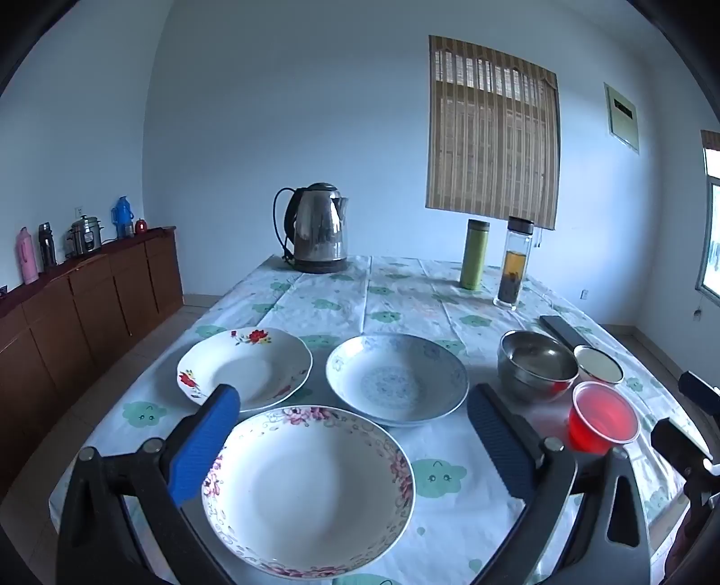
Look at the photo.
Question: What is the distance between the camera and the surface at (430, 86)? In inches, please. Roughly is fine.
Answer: 58

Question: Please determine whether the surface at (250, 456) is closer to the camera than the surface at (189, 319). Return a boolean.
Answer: true

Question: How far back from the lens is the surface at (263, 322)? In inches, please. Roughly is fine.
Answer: 19

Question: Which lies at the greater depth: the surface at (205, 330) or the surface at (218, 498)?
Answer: surface at (205, 330)

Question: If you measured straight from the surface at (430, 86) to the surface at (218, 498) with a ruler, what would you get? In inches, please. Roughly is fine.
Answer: 91

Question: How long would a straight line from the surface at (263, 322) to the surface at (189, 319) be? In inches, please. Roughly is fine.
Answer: 80

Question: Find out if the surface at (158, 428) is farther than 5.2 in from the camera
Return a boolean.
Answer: true

